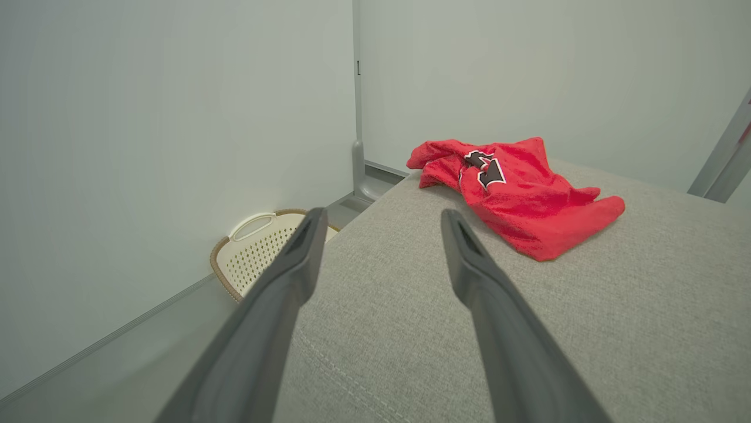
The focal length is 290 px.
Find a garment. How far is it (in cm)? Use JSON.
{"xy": [543, 215], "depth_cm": 31.2}
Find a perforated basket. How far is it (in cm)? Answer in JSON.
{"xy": [243, 254], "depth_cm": 63.8}
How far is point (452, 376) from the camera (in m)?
0.206
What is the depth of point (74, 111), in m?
0.368
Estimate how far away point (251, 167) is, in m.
0.612
